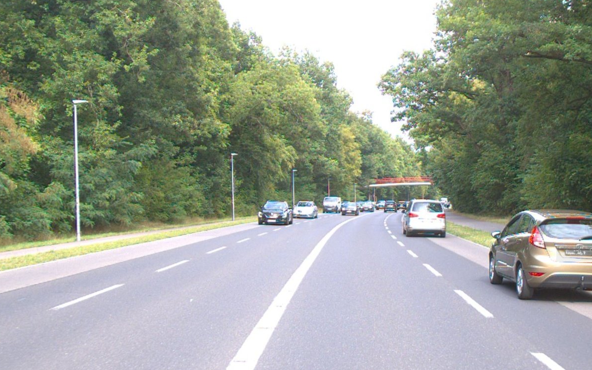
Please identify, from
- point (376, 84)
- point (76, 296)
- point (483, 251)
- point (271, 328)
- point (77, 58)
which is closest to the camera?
point (271, 328)

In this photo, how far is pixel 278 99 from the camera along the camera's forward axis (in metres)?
70.7

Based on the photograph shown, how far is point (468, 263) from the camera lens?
2034 cm

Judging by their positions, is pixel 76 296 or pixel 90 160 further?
pixel 90 160

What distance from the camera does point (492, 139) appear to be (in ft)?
236

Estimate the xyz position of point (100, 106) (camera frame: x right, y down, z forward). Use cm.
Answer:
(-953, -367, 4020)

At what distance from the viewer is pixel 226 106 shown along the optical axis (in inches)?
2841

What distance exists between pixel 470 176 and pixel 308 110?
16481mm

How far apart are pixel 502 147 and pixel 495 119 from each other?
26.5ft

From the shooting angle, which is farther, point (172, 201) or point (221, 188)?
point (221, 188)

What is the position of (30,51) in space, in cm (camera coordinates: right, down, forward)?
(-1280, -618, 4005)

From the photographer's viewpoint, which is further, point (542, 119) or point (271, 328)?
point (542, 119)

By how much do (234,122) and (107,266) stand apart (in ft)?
189

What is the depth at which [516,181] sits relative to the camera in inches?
2483

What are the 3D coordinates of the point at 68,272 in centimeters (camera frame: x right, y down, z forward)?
(-466, 172, 1687)

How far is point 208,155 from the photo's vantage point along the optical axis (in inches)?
2709

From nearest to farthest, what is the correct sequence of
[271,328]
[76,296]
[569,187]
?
[271,328] < [76,296] < [569,187]

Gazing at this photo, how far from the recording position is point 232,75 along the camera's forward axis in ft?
258

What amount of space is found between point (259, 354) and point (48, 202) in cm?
3069

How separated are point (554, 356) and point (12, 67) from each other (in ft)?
119

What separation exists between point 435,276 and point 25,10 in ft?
99.9

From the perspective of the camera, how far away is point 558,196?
4504 centimetres

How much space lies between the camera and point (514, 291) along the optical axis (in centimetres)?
1389
